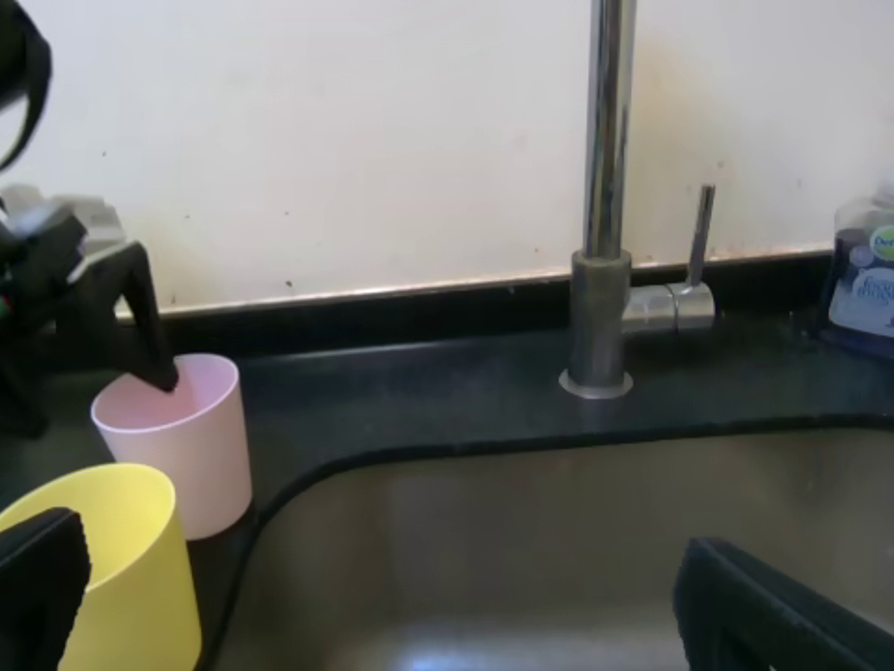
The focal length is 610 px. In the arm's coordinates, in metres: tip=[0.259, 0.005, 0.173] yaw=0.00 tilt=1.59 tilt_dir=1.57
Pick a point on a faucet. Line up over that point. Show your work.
Faucet: pixel (598, 224)
Spot straight below the gripper: below the picture
Error right in the picture ≈ 0.122 m
Error up in the picture ≈ 0.298 m
Picture right, in the arm's axes = (cos(yaw), sin(yaw)) = (cos(0.00), sin(0.00)) = (1.000, 0.000)
Picture up, in the arm's axes = (-sin(yaw), cos(yaw)) = (0.000, 1.000)
Move = error right × picture right + error up × picture up = 0.122 × (1.000, 0.000) + 0.298 × (0.000, 1.000) = (0.122, 0.298) m
Goal = tip + move = (0.259, 0.005) + (0.122, 0.298) = (0.381, 0.303) m
Distance to move = √(0.122² + 0.298²) = 0.322 m
Lined up before moving (within 0.02 m)? 0.322 ≥ 0.02, so no
